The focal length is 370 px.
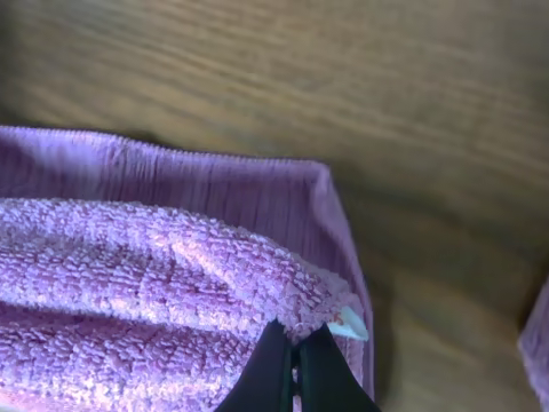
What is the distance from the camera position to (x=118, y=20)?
0.641 ft

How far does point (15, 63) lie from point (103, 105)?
6.1cm

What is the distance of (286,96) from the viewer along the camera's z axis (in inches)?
6.78

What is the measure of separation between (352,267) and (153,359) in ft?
0.271

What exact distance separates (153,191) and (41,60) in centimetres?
10.1

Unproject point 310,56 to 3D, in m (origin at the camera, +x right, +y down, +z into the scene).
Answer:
(0.017, -0.070, 0.173)

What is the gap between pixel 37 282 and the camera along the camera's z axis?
138 mm

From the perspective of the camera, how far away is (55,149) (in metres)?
0.187

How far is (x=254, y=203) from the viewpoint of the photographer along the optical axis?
166mm

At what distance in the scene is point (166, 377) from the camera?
4.80 inches

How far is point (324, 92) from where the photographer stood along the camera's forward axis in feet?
0.554

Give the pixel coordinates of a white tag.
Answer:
(349, 326)

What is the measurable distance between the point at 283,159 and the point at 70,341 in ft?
0.353

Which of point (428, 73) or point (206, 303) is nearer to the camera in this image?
point (206, 303)

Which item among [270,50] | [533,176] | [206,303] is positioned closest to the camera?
[206,303]

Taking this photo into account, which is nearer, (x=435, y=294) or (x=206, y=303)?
(x=206, y=303)

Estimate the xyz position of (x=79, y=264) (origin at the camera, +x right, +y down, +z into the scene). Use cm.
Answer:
(-7.1, 2.2, 13.9)

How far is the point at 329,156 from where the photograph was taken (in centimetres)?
16.5
